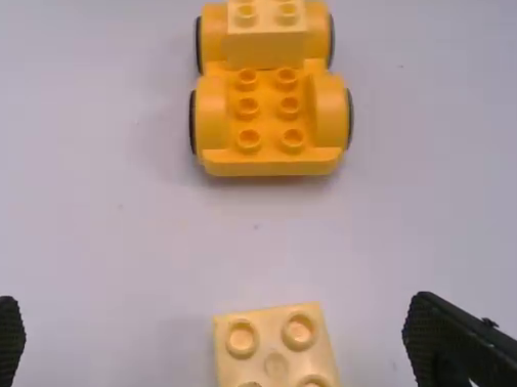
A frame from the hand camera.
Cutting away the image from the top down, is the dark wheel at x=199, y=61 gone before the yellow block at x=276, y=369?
yes

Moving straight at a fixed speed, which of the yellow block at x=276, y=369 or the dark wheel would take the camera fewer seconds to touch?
the yellow block

